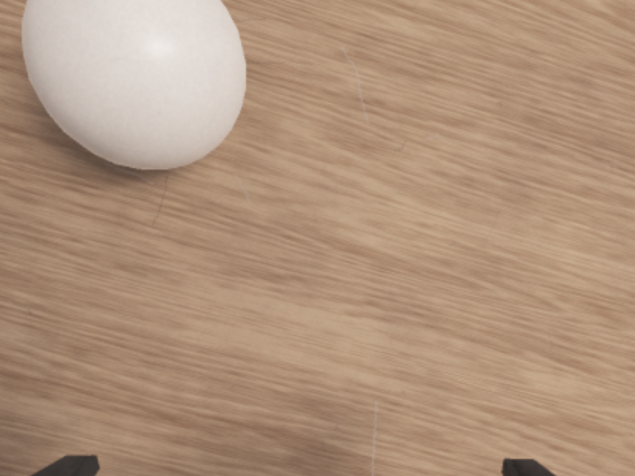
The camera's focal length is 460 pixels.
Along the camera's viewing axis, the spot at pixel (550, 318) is 17.9 cm out.
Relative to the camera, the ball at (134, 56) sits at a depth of 12.3 cm.
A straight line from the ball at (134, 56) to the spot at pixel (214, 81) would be 2.1 cm long.
